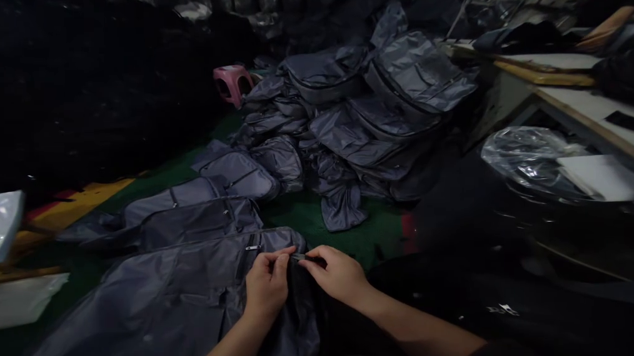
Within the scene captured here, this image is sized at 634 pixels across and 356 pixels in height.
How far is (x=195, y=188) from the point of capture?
40.75 inches

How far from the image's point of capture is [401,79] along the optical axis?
931mm

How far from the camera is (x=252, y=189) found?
1.08 metres

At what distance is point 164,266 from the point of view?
1.305 feet

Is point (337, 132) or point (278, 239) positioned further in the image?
point (337, 132)

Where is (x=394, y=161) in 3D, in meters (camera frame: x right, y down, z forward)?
(0.416, -0.110, 1.093)

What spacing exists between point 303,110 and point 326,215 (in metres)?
0.83

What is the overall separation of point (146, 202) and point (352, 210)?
110.1cm

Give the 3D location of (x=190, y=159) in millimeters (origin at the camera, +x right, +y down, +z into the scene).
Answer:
(-887, -174, 1374)

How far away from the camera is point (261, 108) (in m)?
1.53

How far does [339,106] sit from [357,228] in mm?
867

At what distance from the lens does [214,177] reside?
1.14m

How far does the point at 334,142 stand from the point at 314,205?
47.9cm

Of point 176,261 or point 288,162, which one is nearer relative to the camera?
point 176,261

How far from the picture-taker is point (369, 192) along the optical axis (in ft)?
3.82

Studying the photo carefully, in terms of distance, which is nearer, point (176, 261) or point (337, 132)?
point (176, 261)

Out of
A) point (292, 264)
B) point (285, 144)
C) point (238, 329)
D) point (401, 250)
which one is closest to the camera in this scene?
point (238, 329)

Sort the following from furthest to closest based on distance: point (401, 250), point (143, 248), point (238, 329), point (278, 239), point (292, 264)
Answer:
point (401, 250), point (143, 248), point (278, 239), point (292, 264), point (238, 329)

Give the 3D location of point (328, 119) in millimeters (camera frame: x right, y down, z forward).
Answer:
(61, -408, 1103)

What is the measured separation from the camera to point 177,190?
1.04 m

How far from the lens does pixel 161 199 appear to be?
3.249 ft

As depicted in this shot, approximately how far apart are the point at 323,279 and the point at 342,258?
5.1 cm

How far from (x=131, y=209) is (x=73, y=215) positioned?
18.17 inches
